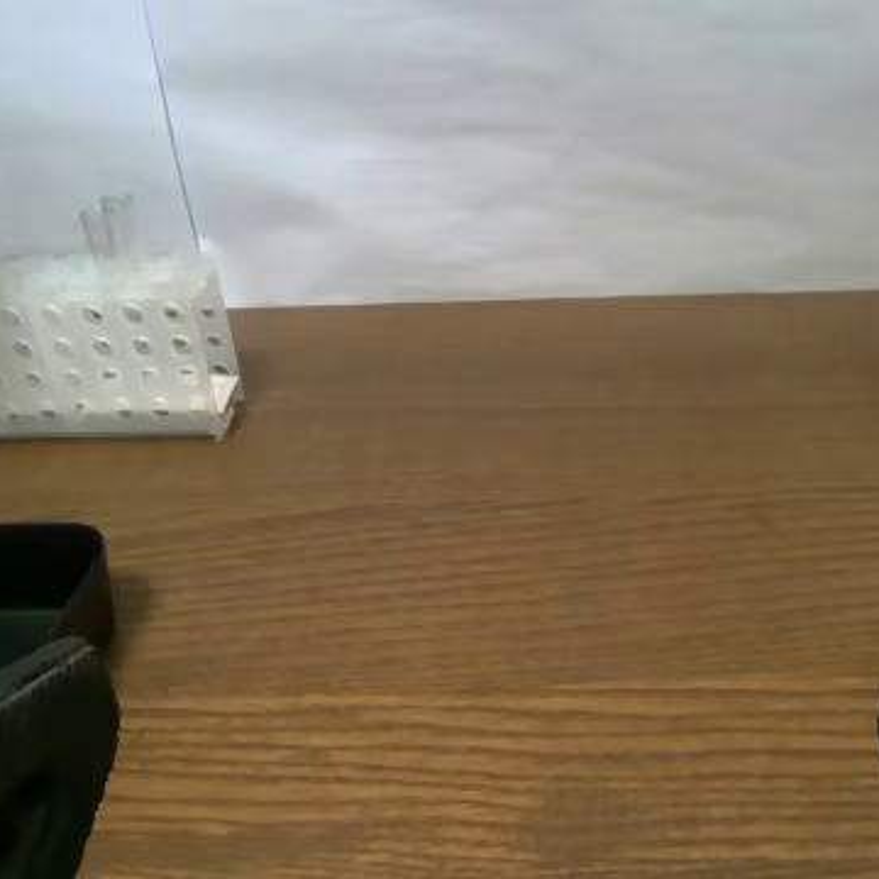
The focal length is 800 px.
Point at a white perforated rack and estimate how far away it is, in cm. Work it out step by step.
Pixel: (74, 345)
Edge pixels: (50, 260), (54, 436)
Span in pixels = √((54 - 50)² + (436 - 260)²) = 176 px
Physical span ≈ 10.0 cm
Distance from the camera = focal length × physical span / span in pixels = 800 × 10.0 / 176 = 45.5 cm
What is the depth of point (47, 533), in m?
0.32
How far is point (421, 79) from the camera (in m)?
0.54
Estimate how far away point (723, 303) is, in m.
0.61
